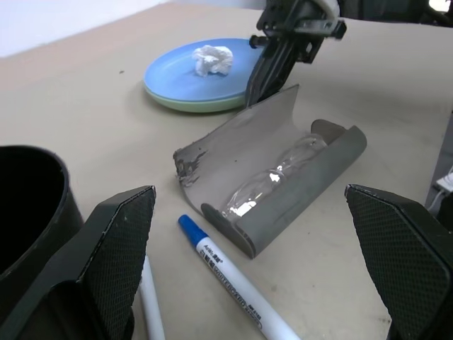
Roughly how long would you say the white tissue is?
[A] 0.051 meters
[B] 0.031 meters
[A] 0.051 meters
open gripper how much for the white tissue?
[A] 0.022 meters
[B] 0.035 meters
[C] 0.014 meters
[D] 0.056 meters
[B] 0.035 meters
What distance separates the white tissue near (x=213, y=59) from the light blue plate near (x=172, y=79)?
[A] 0.021 meters
[B] 0.039 meters
[C] 0.072 meters
[D] 0.011 meters
[C] 0.072 meters
